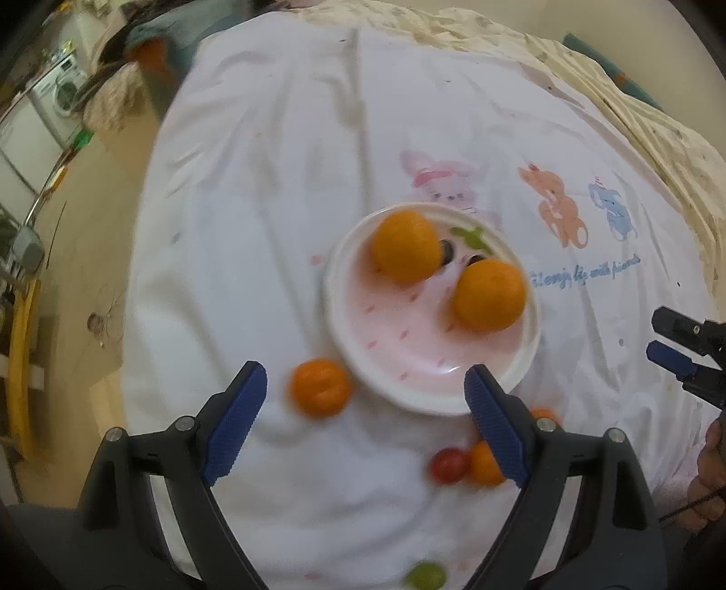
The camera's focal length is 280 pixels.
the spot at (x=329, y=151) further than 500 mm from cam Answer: Nope.
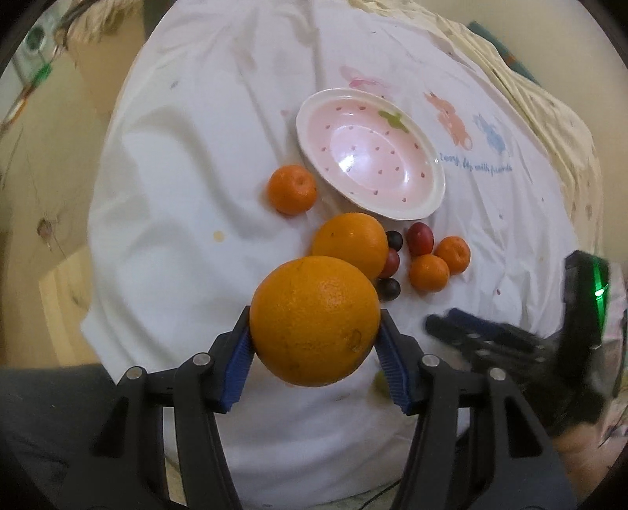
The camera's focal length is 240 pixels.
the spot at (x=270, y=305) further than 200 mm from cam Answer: Nope.
